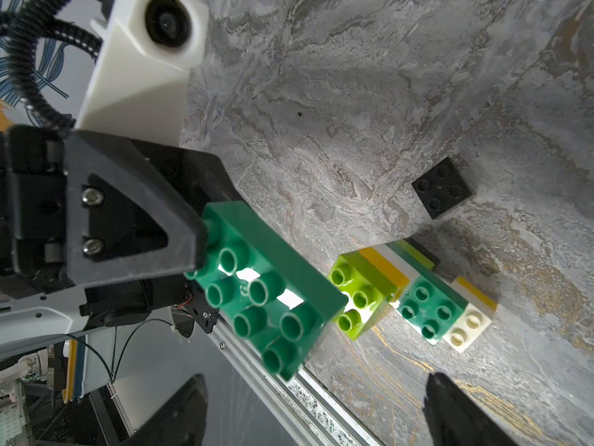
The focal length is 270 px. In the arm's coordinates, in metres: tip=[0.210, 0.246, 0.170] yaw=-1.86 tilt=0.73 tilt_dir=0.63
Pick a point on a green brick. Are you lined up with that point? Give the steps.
Green brick: pixel (432, 306)
Going straight down, the gripper lands at: (413, 312)
Offset right in the image ≈ 0.012 m
Offset up in the image ≈ 0.006 m
Image right, in the arm's axes = (cos(yaw), sin(yaw)) = (cos(-1.86), sin(-1.86)) = (-0.285, -0.958)
Image up, in the arm's axes = (-sin(yaw), cos(yaw)) = (0.958, -0.285)
Move = offset right · image right + offset up · image up = 0.012 · (-0.285, -0.958) + 0.006 · (0.958, -0.285) = (0.002, -0.013) m
New position = tip + move = (0.210, 0.246) + (0.002, -0.013) = (0.212, 0.233) m
Distance to move = √(0.002² + (-0.013)²) = 0.013 m
Lined up (within 0.02 m)? 0.013 < 0.02, so yes
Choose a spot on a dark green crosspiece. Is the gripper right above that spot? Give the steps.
Dark green crosspiece: pixel (277, 300)
Going straight down, the gripper lands at: (413, 312)
Offset right in the image ≈ -0.013 m
Offset up in the image ≈ 0.030 m
Image right, in the arm's axes = (cos(yaw), sin(yaw)) = (cos(-1.86), sin(-1.86)) = (-0.285, -0.958)
Image up, in the arm's axes = (-sin(yaw), cos(yaw)) = (0.958, -0.285)
Move = offset right · image right + offset up · image up = -0.013 · (-0.285, -0.958) + 0.030 · (0.958, -0.285) = (0.032, 0.004) m
New position = tip + move = (0.210, 0.246) + (0.032, 0.004) = (0.242, 0.250) m
Distance to move = √(0.032² + 0.004²) = 0.032 m
Lined up (within 0.02 m)? 0.032 ≥ 0.02, so no
